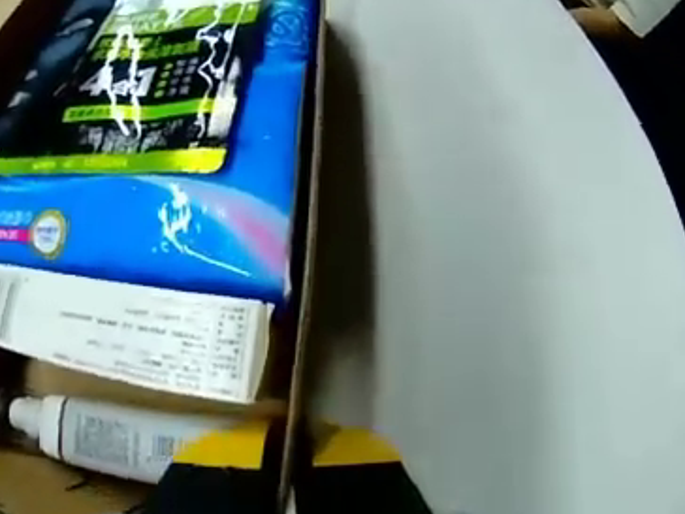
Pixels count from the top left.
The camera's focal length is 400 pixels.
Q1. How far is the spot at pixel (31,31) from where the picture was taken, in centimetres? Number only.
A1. 13.4

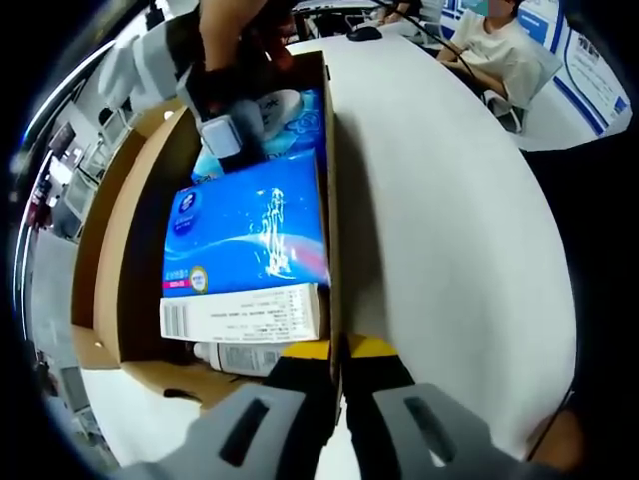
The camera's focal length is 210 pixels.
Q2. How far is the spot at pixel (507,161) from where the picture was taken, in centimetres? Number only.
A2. 18.6

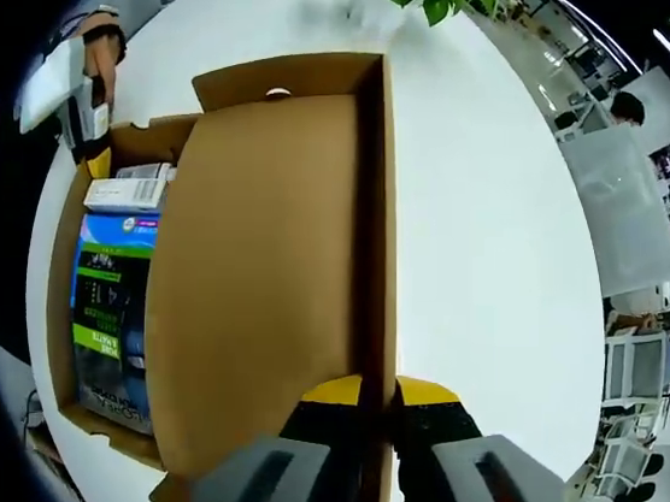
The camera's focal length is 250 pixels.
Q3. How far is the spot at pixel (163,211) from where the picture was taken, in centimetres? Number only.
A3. 15.5

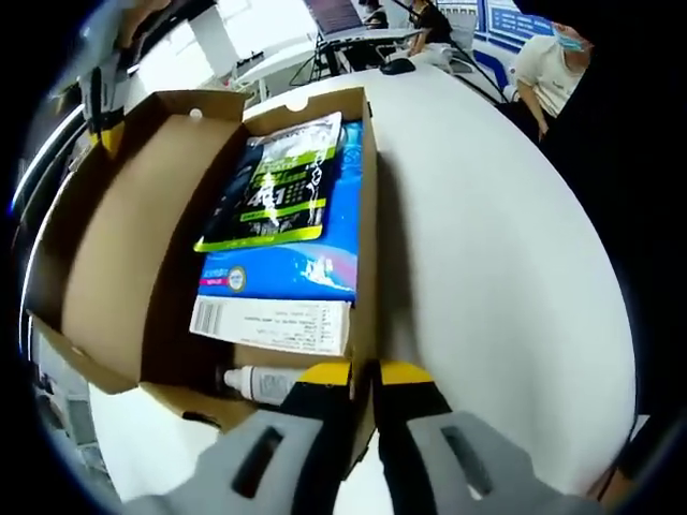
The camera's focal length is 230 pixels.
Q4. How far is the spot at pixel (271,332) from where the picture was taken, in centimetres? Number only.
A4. 11.0

